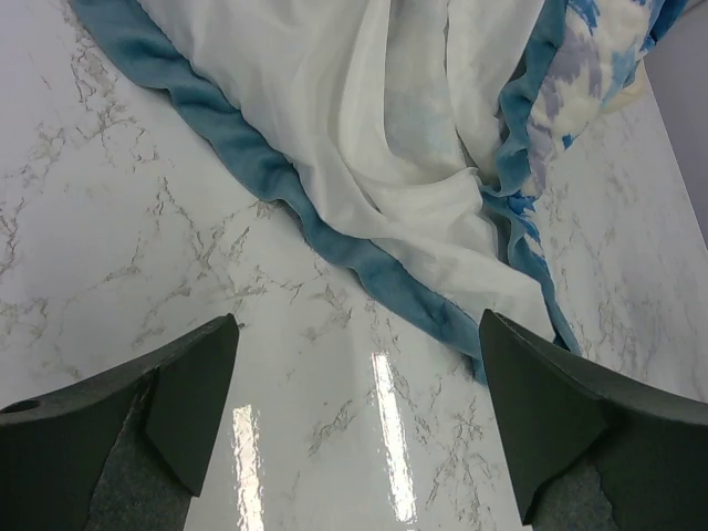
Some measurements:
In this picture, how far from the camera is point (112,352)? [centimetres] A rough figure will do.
20 centimetres.
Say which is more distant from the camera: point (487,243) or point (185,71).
Point (487,243).
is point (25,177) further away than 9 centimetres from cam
Yes.
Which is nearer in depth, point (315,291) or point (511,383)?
Point (511,383).
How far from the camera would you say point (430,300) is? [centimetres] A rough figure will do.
31 centimetres.
